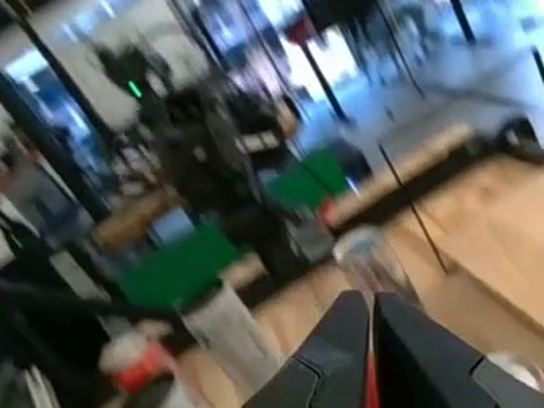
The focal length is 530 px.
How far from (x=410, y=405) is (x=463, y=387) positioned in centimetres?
1.3

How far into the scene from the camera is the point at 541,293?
1.200 feet

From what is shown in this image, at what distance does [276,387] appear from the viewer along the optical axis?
0.217ft

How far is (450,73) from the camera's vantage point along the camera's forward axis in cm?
305.9

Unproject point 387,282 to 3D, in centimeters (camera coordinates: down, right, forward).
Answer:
(7.3, 10.8, 48.1)

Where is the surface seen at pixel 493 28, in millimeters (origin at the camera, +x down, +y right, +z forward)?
(-1139, 1432, 3321)

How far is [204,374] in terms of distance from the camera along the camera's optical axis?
0.58m

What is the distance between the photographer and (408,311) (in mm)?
90

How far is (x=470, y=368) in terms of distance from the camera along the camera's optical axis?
2.67 inches

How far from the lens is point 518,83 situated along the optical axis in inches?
100.07

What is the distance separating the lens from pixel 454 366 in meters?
0.07

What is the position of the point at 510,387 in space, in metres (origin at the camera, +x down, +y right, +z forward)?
(0.023, 0.030, 0.063)

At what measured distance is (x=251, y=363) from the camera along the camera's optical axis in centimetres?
53.3

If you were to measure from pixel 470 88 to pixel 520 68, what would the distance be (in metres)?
0.27
